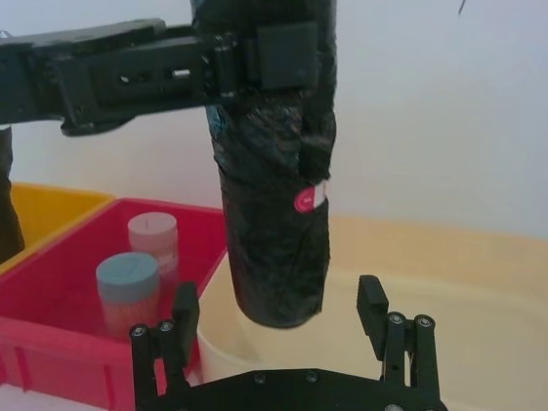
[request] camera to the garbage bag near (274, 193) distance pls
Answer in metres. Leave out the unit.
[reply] 0.145
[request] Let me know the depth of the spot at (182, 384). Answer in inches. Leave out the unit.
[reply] 4.9
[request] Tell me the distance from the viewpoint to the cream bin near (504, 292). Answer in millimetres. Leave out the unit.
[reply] 442
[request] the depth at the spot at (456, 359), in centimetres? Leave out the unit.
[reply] 35.8
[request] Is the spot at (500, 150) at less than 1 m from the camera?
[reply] Yep.
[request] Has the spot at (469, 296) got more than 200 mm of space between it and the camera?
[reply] Yep.
